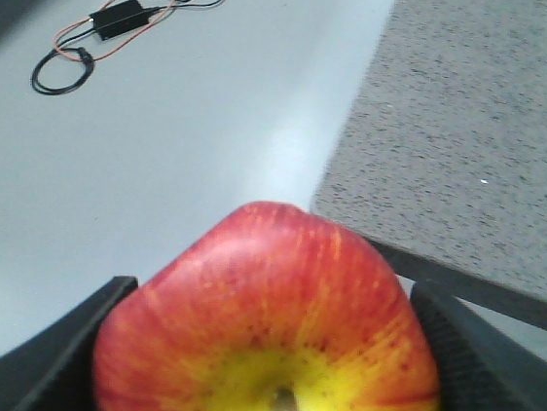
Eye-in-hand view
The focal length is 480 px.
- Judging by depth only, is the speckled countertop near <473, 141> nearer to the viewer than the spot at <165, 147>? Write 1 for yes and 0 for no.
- 1
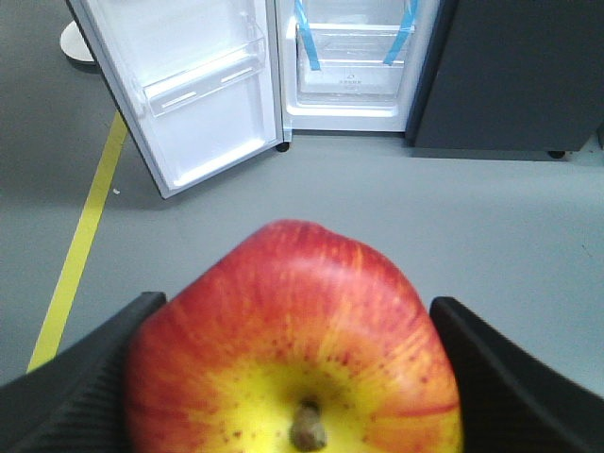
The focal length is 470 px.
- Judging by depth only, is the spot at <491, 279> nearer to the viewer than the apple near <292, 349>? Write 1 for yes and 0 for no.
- 0
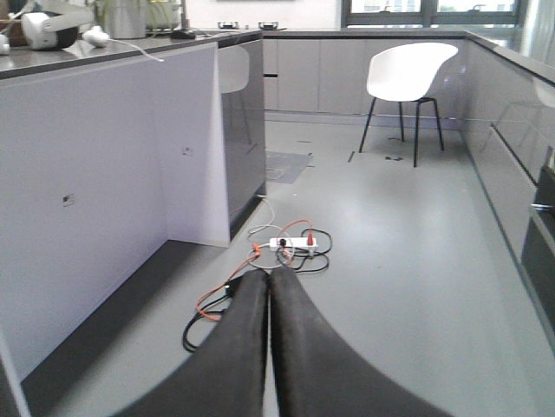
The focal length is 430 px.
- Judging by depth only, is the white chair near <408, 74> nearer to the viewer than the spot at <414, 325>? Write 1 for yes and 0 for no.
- 0
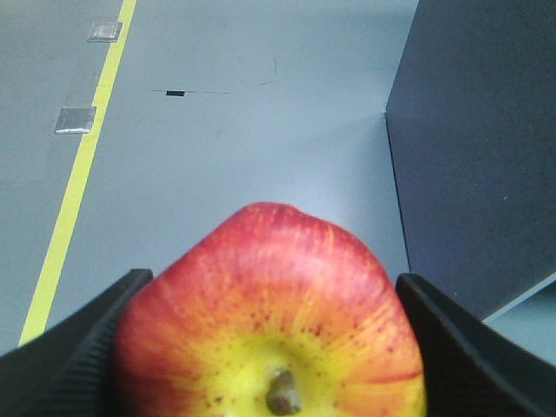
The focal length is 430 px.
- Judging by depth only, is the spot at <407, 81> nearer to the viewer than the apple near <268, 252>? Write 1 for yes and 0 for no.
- 0
